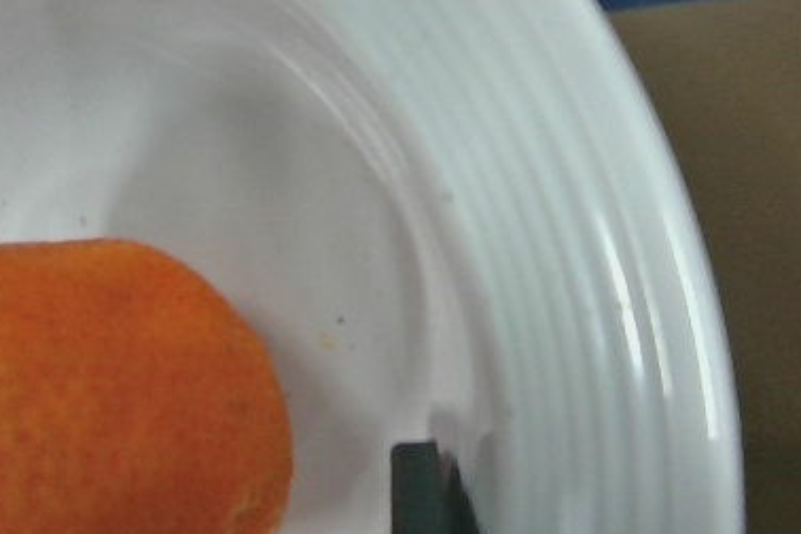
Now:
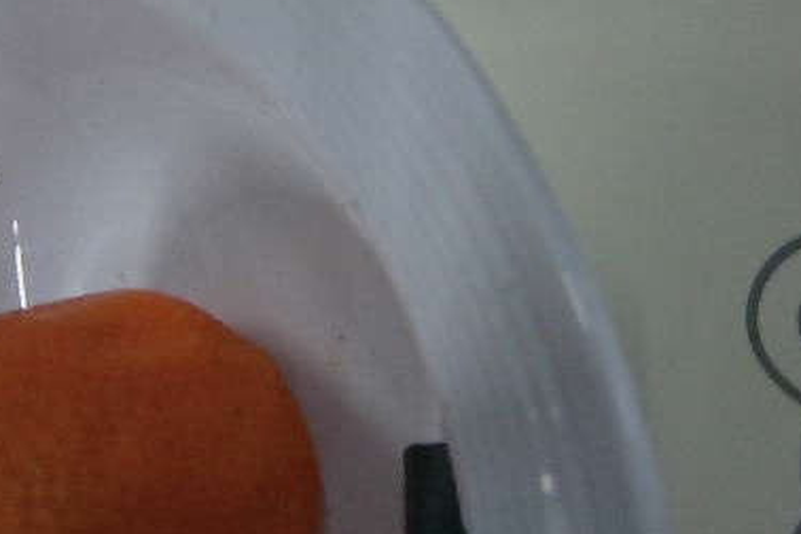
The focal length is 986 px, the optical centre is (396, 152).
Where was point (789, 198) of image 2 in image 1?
out of view
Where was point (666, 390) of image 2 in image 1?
out of view
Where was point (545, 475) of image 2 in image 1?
moved
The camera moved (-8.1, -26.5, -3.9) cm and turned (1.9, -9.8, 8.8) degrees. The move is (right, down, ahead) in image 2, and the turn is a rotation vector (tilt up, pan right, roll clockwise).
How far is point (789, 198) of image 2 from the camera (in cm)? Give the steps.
In image 1: out of view, so can't triangulate
Depth ≈ 18.6 cm
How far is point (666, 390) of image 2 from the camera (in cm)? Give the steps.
In image 1: out of view, so can't triangulate
Depth ≈ 20.5 cm
